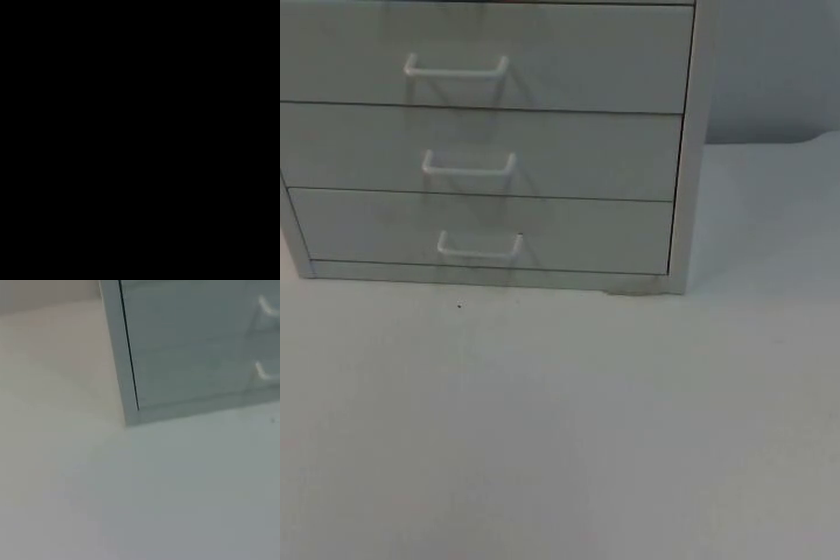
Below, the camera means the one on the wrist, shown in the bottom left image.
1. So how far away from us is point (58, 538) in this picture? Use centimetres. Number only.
50.8
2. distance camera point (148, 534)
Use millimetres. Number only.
502
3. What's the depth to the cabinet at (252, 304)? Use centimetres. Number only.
51.3
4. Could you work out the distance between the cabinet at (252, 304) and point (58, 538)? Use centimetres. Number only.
27.2
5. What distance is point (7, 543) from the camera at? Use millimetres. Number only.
510
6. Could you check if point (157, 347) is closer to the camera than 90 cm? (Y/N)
Y.
